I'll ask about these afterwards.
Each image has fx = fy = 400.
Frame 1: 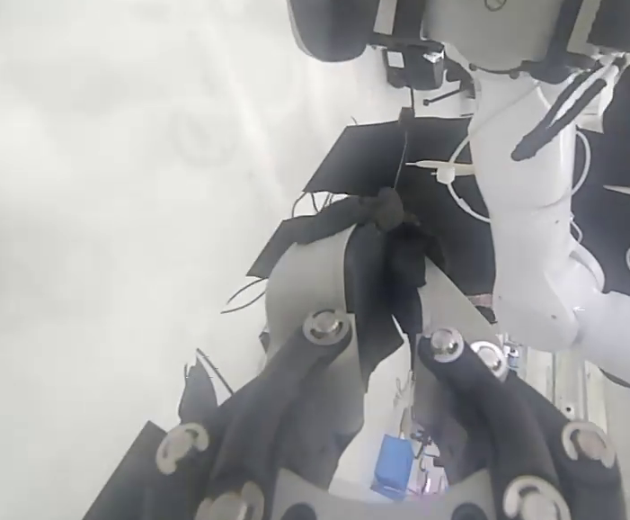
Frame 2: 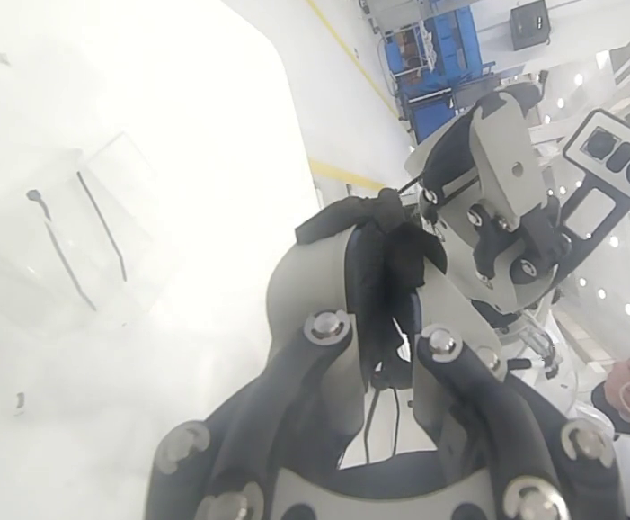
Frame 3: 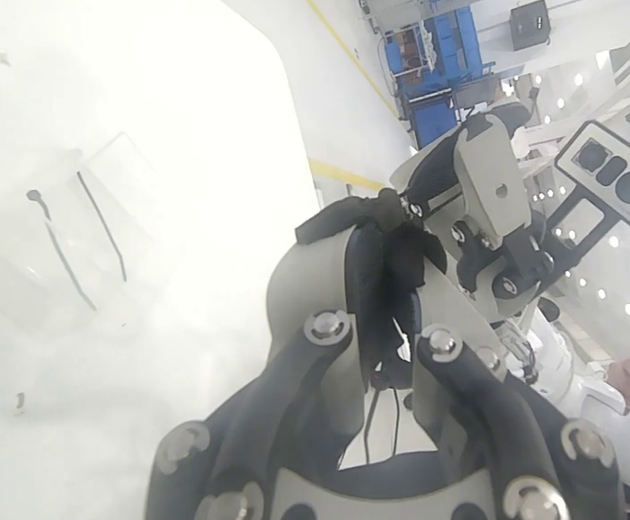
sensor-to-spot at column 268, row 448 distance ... 7.5 centimeters
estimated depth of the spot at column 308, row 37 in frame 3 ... 301.3 centimeters
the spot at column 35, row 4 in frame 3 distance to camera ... 32.4 centimeters
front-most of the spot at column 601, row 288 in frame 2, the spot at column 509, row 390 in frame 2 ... the spot at column 509, row 390 in frame 2
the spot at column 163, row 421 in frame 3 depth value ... 34.7 centimeters
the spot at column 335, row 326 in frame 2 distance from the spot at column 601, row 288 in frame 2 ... 752.4 centimeters
